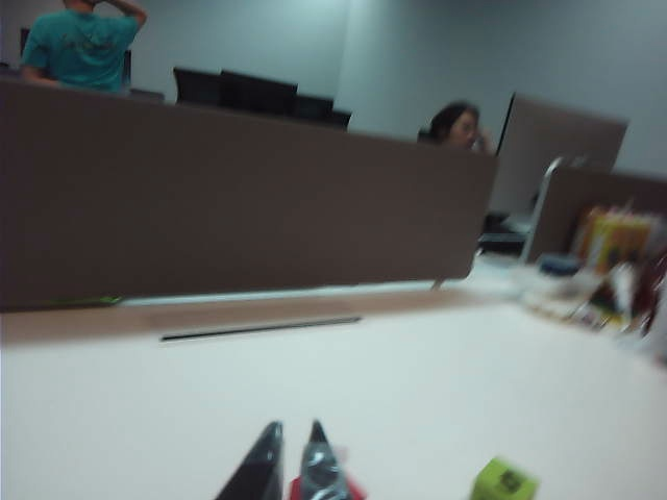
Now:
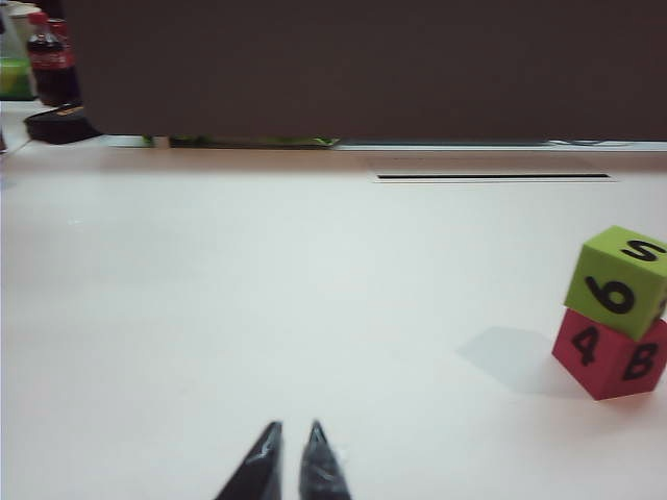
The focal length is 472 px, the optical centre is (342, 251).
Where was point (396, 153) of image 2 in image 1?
[183, 306]
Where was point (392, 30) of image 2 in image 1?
[174, 205]
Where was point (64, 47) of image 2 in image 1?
out of view
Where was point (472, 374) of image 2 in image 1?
out of view
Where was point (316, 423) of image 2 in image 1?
moved
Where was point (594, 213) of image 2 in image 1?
[345, 360]
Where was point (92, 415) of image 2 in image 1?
out of view
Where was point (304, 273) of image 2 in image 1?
[71, 469]
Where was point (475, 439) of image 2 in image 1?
out of view
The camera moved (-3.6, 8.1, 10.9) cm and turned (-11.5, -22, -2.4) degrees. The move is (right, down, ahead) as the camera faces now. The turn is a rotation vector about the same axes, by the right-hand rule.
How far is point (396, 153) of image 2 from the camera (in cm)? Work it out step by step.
Match in image 1: (183, 306)
Lens distortion: small
Corrected for the turn = (183, 306) rotated by (11.5, 22, 2.4) degrees = (370, 207)
Parallax in y = 207 - 153 = 54 px
Pixels from centre = 207 - 251 = -44 px
Depth = (focal length * move down - pixels from centre * move ahead) / parallax = (472 * 8.1 - (-44) * 10.9) / 54 = (3823.2 - (-479.6)) / 54 = 4302.8 / 54 = 79.7 cm
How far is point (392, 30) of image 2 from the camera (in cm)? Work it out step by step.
Match in image 1: (174, 205)
Lens distortion: small
Corrected for the turn = (174, 205) rotated by (11.5, 22, 2.4) degrees = (364, 107)
Parallax in y = 107 - 30 = 77 px
Pixels from centre = 107 - 251 = -144 px
Depth = (focal length * move down - pixels from centre * move ahead) / parallax = (472 * 8.1 - (-144) * 10.9) / 77 = (3823.2 - (-1569.6)) / 77 = 5392.8 / 77 = 70.0 cm
